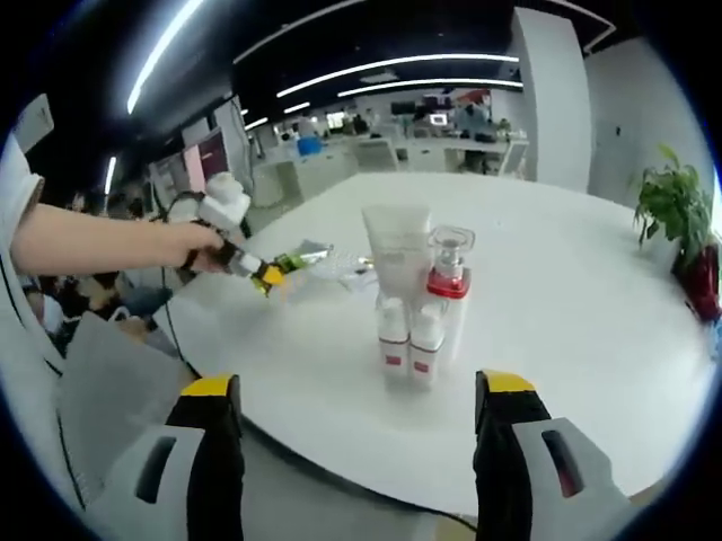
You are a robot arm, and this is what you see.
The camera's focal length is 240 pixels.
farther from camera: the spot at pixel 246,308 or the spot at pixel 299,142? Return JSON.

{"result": "spot at pixel 299,142"}

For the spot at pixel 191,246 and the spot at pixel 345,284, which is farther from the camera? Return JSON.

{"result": "spot at pixel 345,284"}

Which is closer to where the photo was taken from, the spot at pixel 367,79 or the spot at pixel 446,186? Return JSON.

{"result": "spot at pixel 446,186"}

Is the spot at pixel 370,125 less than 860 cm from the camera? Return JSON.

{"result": true}

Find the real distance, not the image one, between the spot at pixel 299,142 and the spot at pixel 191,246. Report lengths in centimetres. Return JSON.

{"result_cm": 313.9}

